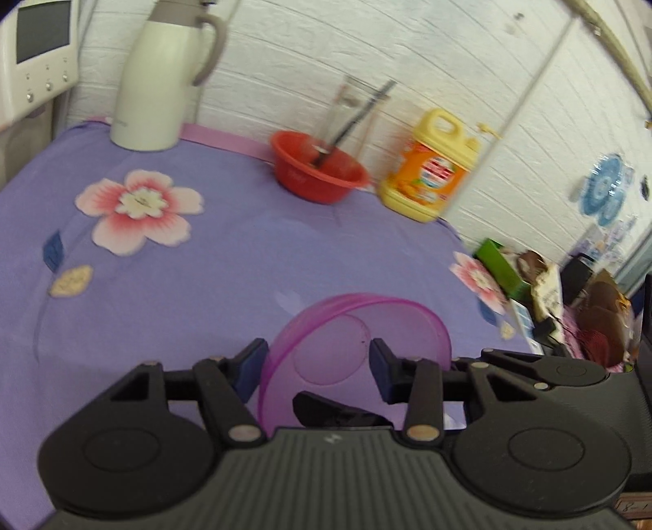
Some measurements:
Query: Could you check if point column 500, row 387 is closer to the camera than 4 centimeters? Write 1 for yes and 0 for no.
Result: 0
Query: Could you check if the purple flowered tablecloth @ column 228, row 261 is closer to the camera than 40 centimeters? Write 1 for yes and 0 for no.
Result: 1
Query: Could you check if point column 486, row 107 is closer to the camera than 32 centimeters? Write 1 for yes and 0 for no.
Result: 0
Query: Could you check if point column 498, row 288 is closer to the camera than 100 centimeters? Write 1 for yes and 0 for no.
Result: 1
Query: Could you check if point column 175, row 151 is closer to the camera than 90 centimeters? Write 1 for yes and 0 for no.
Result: 1
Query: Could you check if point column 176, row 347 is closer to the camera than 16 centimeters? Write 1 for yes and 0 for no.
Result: 0
